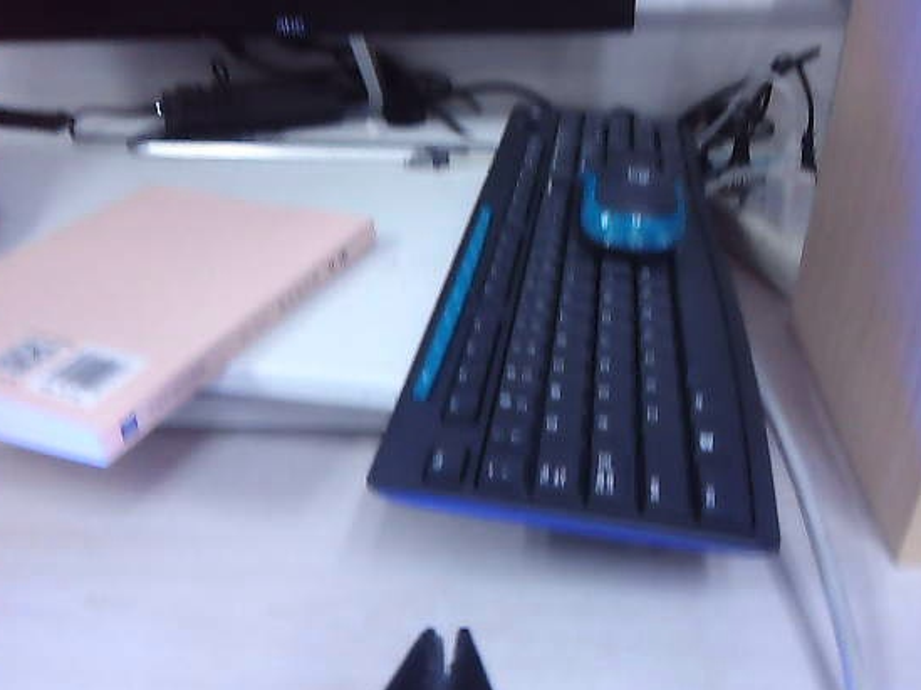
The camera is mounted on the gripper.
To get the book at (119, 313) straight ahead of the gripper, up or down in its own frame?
Down.
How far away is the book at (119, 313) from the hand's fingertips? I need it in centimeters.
Approximately 31.4 cm.
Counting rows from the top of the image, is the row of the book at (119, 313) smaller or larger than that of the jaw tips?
Smaller.
